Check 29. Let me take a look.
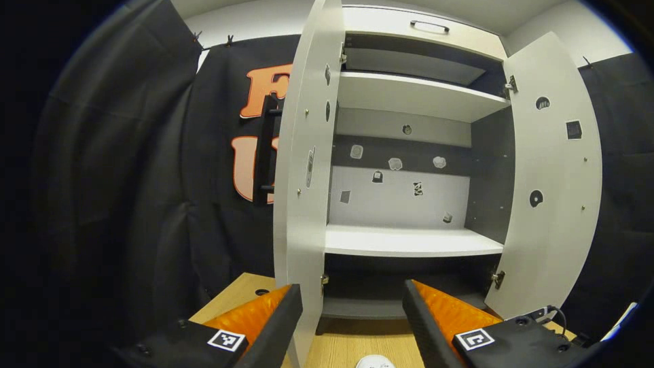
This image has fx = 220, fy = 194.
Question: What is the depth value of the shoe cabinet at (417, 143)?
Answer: 606 millimetres

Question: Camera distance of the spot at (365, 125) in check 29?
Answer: 626 millimetres

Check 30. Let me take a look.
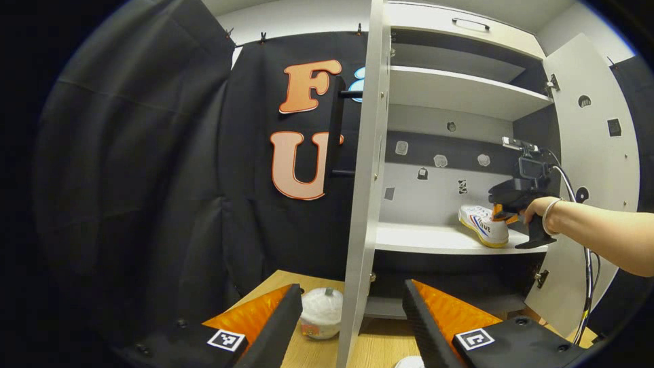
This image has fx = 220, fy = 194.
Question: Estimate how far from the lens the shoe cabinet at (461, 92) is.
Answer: 433 millimetres

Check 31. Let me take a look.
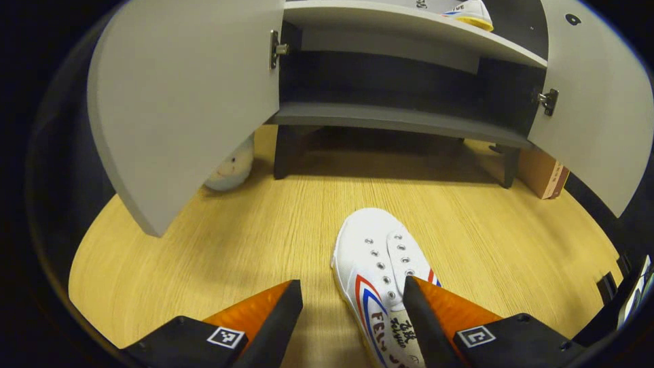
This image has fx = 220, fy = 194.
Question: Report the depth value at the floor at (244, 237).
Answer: 262 millimetres

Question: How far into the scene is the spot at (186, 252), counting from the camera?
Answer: 232 millimetres

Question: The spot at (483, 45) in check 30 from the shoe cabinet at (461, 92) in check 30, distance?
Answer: 198 millimetres

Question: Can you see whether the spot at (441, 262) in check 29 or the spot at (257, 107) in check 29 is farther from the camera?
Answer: the spot at (257, 107) in check 29

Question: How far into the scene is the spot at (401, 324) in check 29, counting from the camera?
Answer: 486 millimetres

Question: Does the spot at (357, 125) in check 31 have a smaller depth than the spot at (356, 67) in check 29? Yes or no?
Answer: yes

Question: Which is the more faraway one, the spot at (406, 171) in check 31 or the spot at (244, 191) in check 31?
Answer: the spot at (406, 171) in check 31

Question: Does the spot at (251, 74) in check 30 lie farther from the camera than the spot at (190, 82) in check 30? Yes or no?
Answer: yes

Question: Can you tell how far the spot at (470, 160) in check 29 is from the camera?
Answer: 582 millimetres

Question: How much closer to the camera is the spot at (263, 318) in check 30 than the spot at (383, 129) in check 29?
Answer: 522 millimetres

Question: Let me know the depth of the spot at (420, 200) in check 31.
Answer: 328 millimetres

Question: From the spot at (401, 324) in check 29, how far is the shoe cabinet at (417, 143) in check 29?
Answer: 630 millimetres

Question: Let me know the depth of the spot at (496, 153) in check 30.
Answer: 508 millimetres

